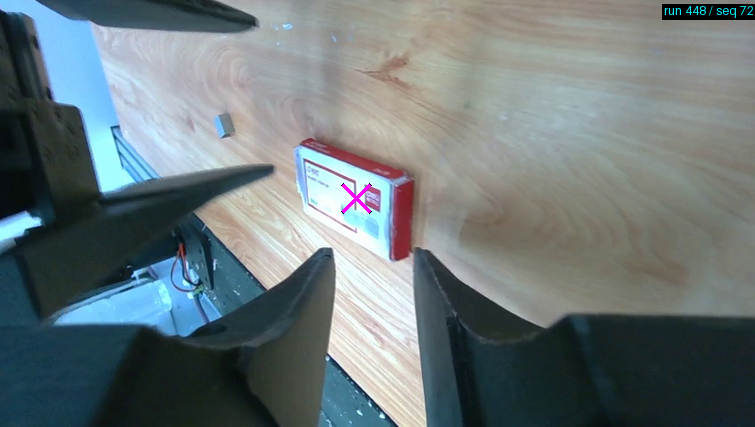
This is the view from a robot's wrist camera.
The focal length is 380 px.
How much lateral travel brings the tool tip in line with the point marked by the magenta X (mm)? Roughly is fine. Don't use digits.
left by two millimetres
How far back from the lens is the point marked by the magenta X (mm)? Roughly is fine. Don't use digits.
one hundred seventy millimetres
